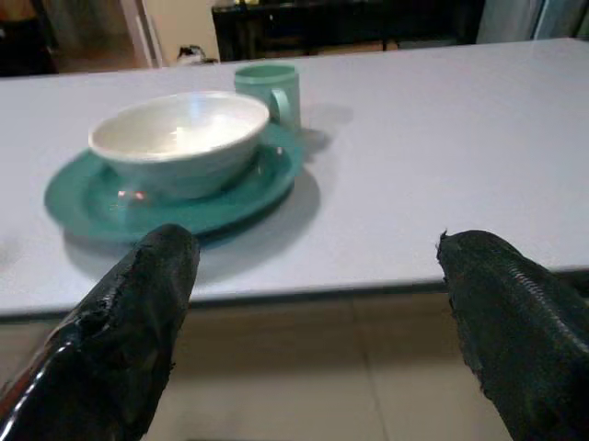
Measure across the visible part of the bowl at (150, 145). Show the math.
Physical span: about 13.3 cm
Edge pixels: (89, 145), (257, 145)
Span in pixels = 257 - 89 = 168 px
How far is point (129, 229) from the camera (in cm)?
29.1
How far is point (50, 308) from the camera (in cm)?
23.9
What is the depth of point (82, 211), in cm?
30.4
